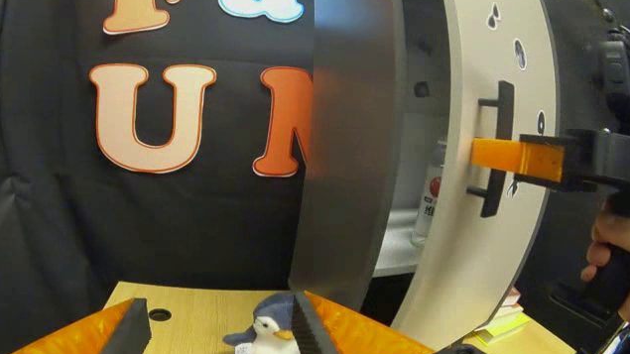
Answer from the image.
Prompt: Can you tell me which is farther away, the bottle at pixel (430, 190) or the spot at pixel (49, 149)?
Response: The spot at pixel (49, 149) sits farther back.

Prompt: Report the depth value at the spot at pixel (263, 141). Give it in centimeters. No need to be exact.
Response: Depth: 76 cm.

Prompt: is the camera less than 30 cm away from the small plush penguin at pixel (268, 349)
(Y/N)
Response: N.

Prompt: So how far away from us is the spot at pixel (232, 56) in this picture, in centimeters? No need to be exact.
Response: About 71 cm from the camera.

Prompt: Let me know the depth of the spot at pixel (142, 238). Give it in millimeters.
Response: Estimated at 743 mm.

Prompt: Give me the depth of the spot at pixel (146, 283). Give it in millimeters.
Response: Maybe 773 mm.

